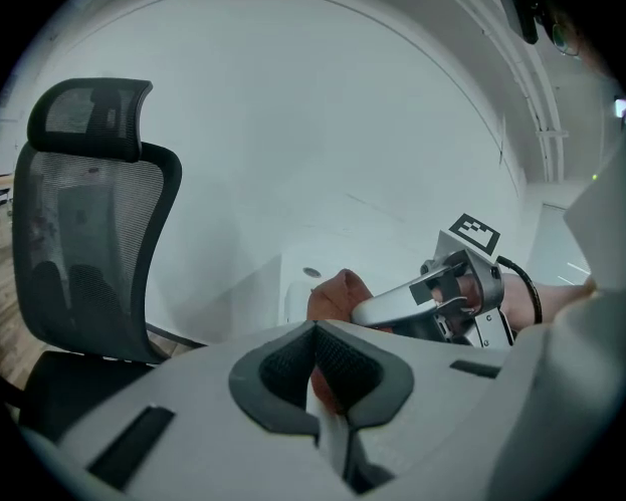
Query: The point at (424, 331) and the point at (199, 254): which of them is farther from the lens? Tell me briefly.
Result: Probably the point at (199, 254).
Query: Given the point at (427, 337) and the point at (175, 254), return the one farther from the camera. Tell me briefly.
Result: The point at (175, 254) lies farther out.
Query: farther from camera: the point at (368, 132) than the cloth at (335, 297)?
Result: yes
Query: Depth comparison between the point at (291, 346) and the point at (298, 155): which is farther? Tell me briefly.
Result: Farther: the point at (298, 155)
Query: What's the spatial distance between the cloth at (335, 297) and the point at (175, 254)? No need to be exact. Tell me briefly.
Result: approx 73 centimeters
Query: Estimate how far the point at (427, 337) lies from the point at (291, 346) in the physical scene. No need to be exact. Tell me briefly.
Result: About 16 centimeters, straight-line.
